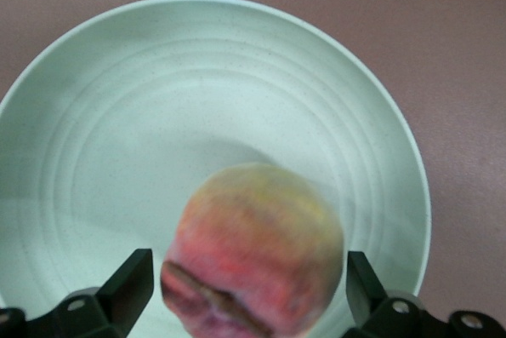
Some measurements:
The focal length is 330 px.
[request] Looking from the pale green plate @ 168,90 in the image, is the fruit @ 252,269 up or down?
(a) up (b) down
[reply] b
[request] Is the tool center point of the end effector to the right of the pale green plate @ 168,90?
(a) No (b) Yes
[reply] b
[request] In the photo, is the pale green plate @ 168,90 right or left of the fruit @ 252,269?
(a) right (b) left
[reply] b
